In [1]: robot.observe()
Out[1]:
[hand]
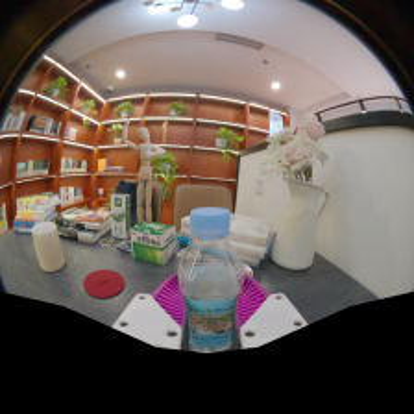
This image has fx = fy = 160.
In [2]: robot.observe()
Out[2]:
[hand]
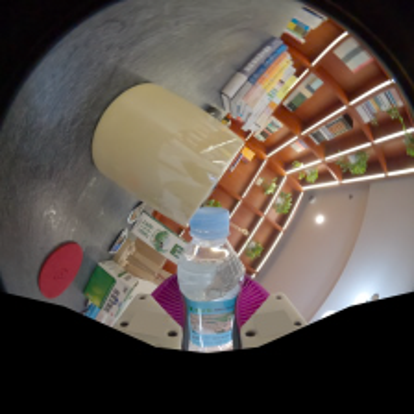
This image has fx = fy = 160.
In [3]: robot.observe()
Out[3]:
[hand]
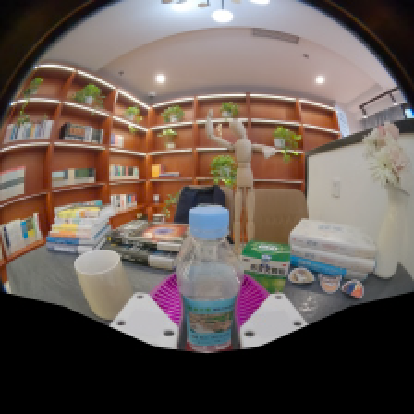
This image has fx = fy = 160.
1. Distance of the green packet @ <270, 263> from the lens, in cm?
23.2
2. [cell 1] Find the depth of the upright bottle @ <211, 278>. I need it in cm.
9.5
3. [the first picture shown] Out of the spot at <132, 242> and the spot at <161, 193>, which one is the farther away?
spot at <161, 193>
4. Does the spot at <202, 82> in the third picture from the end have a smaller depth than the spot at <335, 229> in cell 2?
nope
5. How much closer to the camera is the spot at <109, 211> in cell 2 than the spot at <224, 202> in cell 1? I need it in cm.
94.8
